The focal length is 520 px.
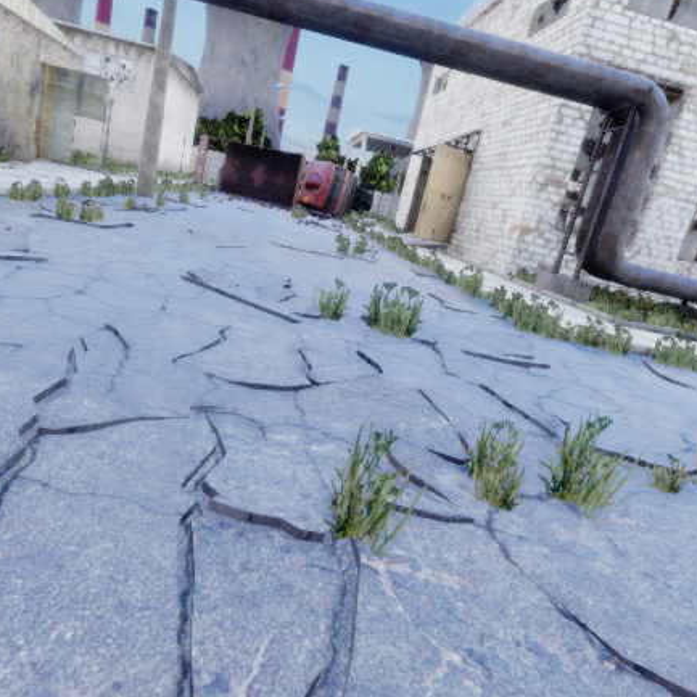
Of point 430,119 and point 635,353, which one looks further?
point 430,119

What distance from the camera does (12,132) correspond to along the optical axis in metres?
15.7

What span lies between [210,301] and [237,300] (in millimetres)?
362

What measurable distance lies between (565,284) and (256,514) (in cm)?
1285

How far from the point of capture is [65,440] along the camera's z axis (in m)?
2.03

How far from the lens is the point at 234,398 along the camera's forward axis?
2.88 meters

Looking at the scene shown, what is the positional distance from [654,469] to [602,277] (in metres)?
12.5

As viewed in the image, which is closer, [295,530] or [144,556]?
[144,556]

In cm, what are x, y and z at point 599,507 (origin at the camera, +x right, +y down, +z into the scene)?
(126, 80, 273)

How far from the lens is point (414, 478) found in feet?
8.14

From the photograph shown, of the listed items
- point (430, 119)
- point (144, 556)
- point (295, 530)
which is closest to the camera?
point (144, 556)

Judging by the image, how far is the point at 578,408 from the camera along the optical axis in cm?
442

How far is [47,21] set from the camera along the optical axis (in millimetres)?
19365

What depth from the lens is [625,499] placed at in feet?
9.55

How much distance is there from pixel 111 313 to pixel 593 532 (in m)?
3.42

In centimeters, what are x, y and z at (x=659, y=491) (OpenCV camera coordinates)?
(177, 81, 311)

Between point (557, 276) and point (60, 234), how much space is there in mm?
11577

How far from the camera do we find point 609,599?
2016mm

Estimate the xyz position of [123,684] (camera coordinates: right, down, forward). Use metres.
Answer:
(-0.52, 0.77, 1.19)

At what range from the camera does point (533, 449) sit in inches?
127

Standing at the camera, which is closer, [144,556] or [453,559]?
[144,556]

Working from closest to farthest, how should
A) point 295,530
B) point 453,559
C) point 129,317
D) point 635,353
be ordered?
point 295,530 < point 453,559 < point 129,317 < point 635,353

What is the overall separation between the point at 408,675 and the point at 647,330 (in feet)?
38.3
